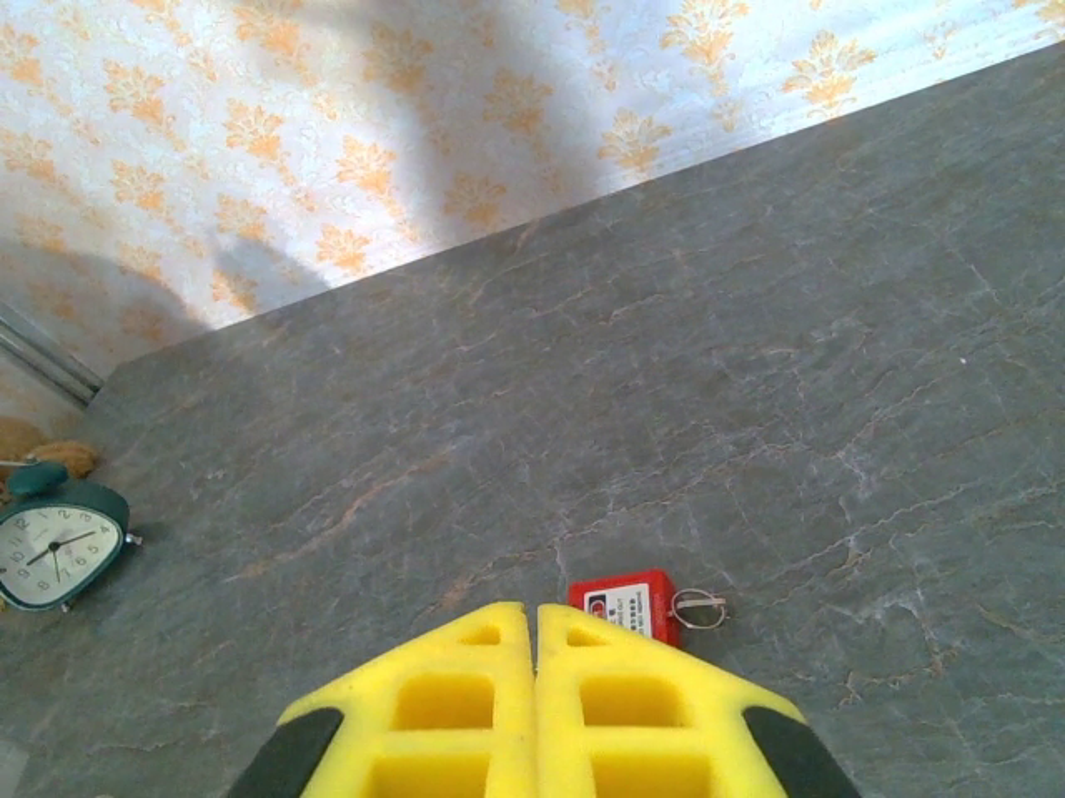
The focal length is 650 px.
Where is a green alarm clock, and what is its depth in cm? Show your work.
Pixel: (64, 527)
Edge pixels: (70, 479), (70, 604)
Span in the image = 604 - 479 = 125 px
Physical span ≈ 9.1 cm
Distance from the camera = focal length * physical span / span in the image = 650 * 9.1 / 125 = 47.3 cm
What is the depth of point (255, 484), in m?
0.488
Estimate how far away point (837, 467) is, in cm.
30.0
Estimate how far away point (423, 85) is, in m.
0.493
